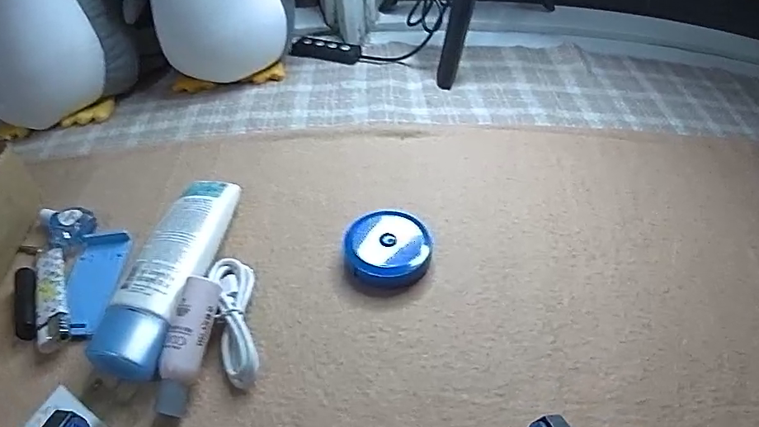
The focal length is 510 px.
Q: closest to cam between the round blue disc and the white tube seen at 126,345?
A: The white tube.
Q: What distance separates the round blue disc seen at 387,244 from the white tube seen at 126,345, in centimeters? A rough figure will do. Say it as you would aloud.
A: Fifteen centimetres.
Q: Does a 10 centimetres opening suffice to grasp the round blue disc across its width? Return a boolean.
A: True
